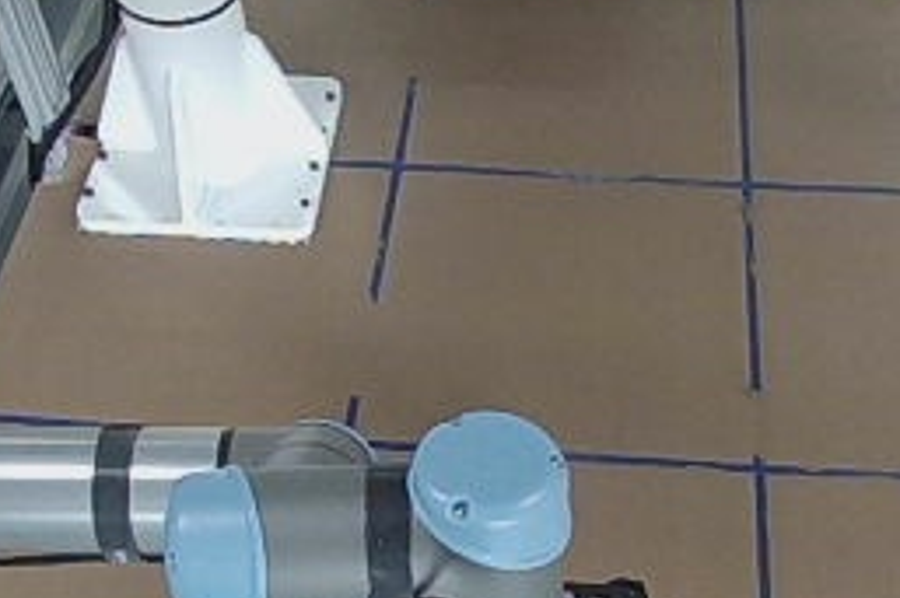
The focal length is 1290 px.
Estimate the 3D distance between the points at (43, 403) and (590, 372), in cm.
54.4
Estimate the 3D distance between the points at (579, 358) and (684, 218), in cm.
24.1
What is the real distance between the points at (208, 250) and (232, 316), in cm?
10.5
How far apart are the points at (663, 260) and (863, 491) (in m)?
0.349
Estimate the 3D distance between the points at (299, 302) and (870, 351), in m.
0.594
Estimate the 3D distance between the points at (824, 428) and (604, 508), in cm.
24.0
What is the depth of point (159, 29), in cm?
128.1
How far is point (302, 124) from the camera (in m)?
1.453
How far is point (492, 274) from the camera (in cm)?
138.9
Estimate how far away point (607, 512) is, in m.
1.207
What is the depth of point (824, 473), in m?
1.236
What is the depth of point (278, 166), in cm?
145.9
